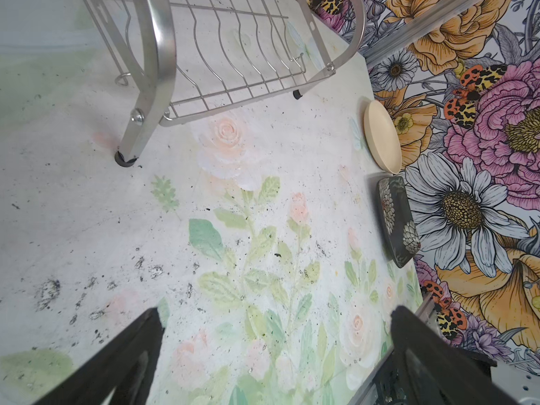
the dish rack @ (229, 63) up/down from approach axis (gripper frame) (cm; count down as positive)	-8.7
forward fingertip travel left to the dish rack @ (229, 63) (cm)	31.0
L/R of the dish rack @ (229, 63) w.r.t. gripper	left
